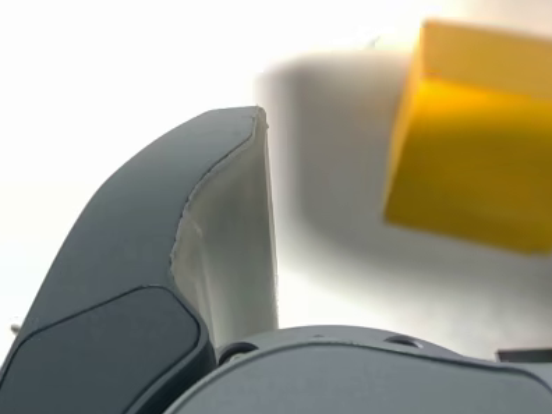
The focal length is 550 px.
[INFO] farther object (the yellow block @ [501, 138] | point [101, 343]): the yellow block @ [501, 138]
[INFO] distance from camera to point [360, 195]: 7.2 inches
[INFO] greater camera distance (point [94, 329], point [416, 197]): point [416, 197]
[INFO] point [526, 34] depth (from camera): 5.4 inches
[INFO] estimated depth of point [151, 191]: 3.6 inches
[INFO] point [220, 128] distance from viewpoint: 4.3 inches
